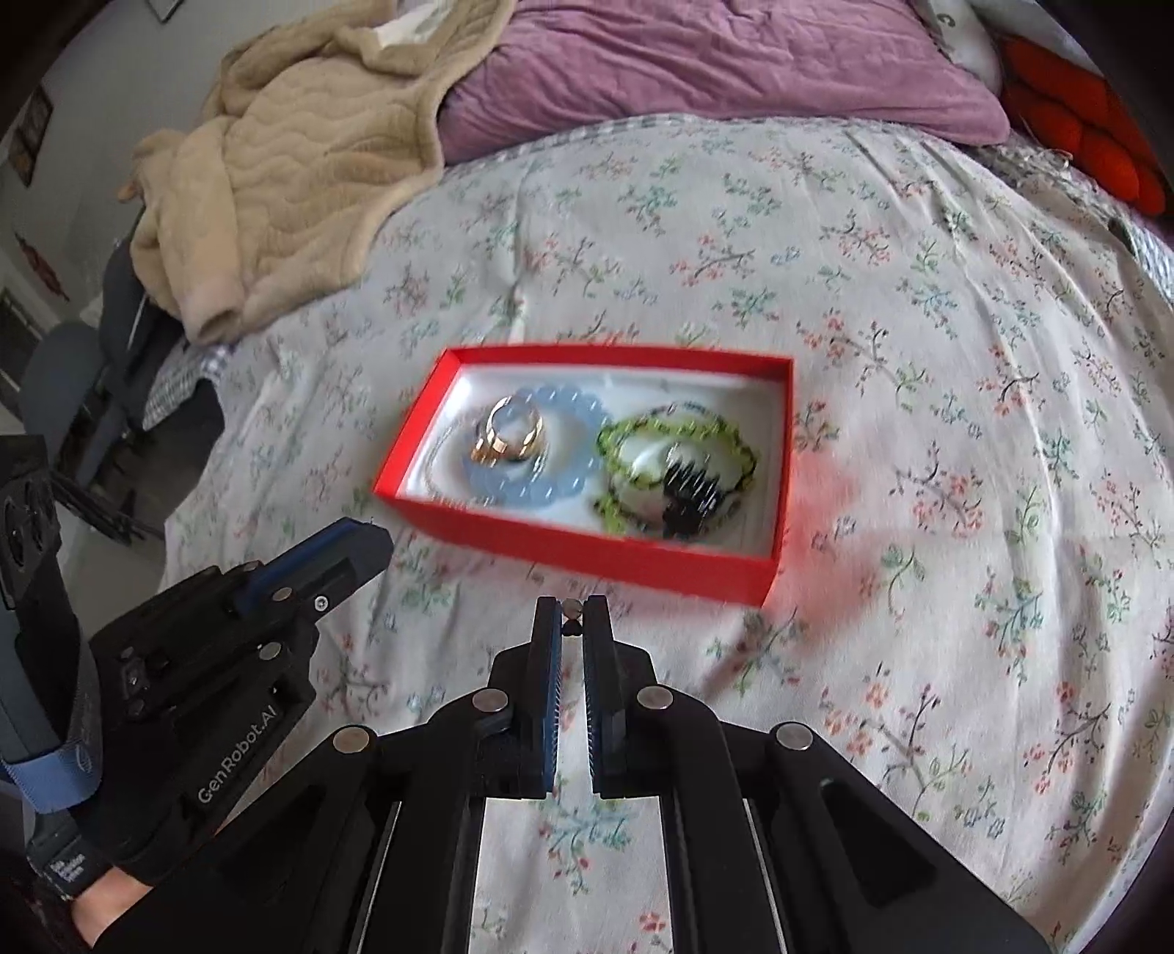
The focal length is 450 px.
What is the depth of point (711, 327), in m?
0.254
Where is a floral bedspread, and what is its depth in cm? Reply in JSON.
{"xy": [910, 336], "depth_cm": 20.4}
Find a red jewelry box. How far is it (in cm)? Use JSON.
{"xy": [682, 568], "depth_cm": 16.1}
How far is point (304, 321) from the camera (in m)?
0.433
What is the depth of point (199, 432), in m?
0.768
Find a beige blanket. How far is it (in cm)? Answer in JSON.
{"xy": [266, 207], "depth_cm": 49.9}
